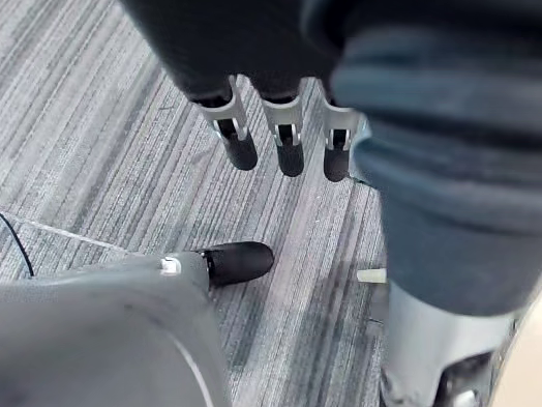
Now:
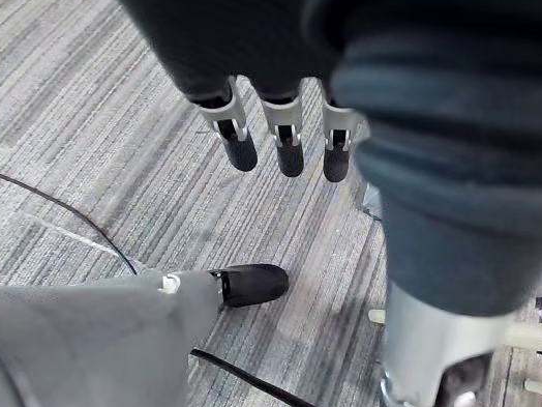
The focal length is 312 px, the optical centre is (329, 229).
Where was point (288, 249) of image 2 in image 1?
[269, 220]
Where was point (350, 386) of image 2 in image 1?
[345, 345]
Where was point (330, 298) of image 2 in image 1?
[317, 264]
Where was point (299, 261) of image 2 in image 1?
[282, 231]
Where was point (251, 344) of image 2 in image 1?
[244, 316]
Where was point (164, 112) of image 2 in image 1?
[123, 91]
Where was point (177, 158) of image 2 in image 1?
[143, 139]
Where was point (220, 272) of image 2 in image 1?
[204, 252]
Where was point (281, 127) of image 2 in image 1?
on the gripper
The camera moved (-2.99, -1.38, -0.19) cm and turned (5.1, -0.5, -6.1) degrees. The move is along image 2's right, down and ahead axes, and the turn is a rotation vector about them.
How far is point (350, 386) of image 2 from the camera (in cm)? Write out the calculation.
In image 1: (345, 345)
Lens distortion: small
Without the rotation = (345, 345) rotated by (-5.1, 0.5, 6.1) degrees = (334, 379)
Disparity in x = 334 - 350 = -16 px
Pixels from centre = 334 - 329 = 5 px
Depth = (focal length × move right - pixels from centre × move ahead) / disparity = (312 × (-2.99) - 5 × (-0.19)) / (-16) = (-932.88 - (-0.95)) / (-16) = -931.93 / (-16) = 58.2 cm
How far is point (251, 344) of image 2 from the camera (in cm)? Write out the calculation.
In image 1: (244, 316)
Lens distortion: small
Without the rotation = (244, 316) rotated by (-5.1, 0.5, 6.1) degrees = (234, 337)
Disparity in x = 234 - 251 = -17 px
Pixels from centre = 234 - 329 = -95 px
Depth = (focal length × move right - pixels from centre × move ahead) / disparity = (312 × (-2.99) - (-95) × (-0.19)) / (-17) = (-932.88 - 18.05) / (-17) = -950.93 / (-17) = 55.9 cm
